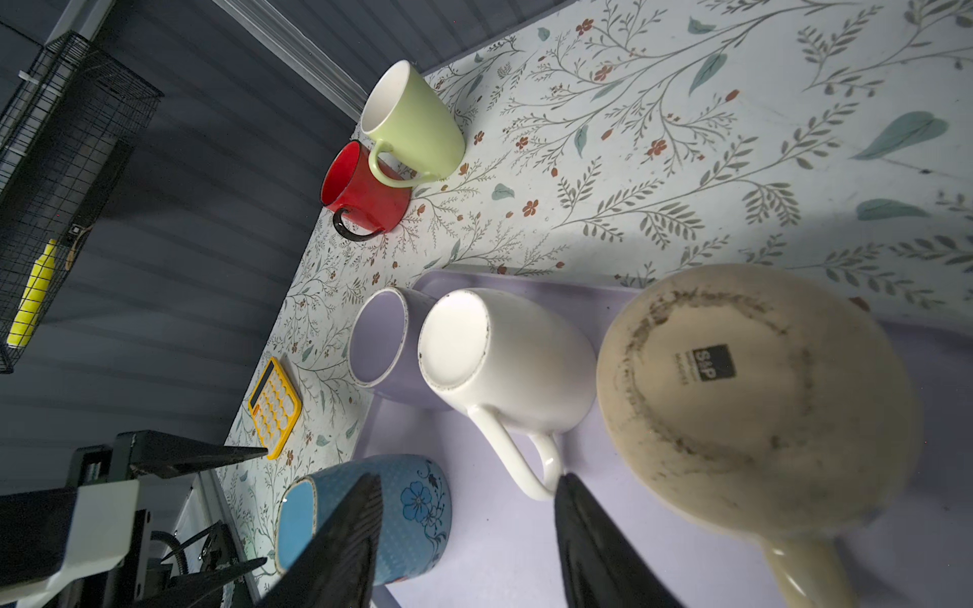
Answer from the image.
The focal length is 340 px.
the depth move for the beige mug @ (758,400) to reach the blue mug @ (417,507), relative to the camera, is farther
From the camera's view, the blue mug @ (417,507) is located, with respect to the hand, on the left.
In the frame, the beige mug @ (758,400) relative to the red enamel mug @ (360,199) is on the right.
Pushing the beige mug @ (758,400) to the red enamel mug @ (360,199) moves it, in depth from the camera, farther
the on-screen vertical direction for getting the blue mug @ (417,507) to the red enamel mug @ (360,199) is up
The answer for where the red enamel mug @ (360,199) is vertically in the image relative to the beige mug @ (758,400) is up.
